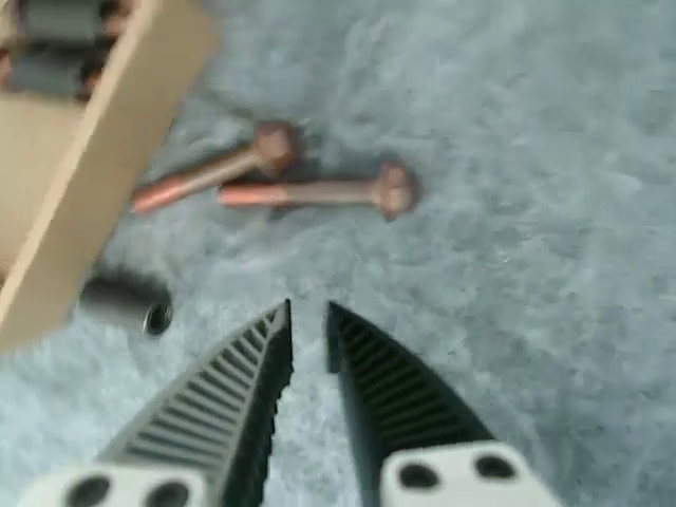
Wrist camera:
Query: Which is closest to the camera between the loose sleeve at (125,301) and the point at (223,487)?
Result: the point at (223,487)
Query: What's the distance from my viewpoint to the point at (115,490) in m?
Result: 0.069 metres
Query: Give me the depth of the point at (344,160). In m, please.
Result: 0.170 metres
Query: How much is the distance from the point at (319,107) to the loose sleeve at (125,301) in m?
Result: 0.111 metres
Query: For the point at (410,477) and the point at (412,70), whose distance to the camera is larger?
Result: the point at (412,70)
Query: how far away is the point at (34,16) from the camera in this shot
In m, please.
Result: 0.179 metres
